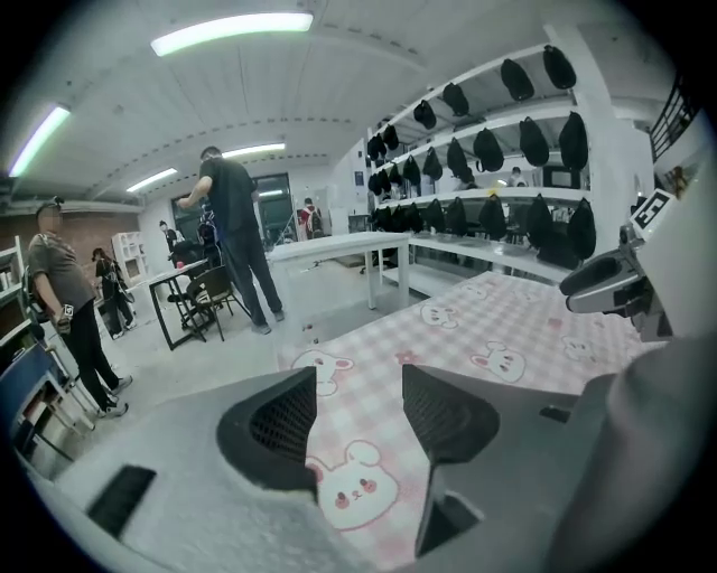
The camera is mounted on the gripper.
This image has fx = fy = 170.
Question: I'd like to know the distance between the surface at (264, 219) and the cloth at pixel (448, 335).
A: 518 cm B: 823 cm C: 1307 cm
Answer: A: 518 cm

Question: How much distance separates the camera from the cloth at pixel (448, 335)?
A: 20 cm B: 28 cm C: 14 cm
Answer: B: 28 cm

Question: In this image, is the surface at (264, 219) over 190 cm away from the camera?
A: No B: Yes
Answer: B: Yes

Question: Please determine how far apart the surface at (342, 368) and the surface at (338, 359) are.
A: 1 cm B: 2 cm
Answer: B: 2 cm

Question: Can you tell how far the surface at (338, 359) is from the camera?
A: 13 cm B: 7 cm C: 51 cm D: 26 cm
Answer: D: 26 cm

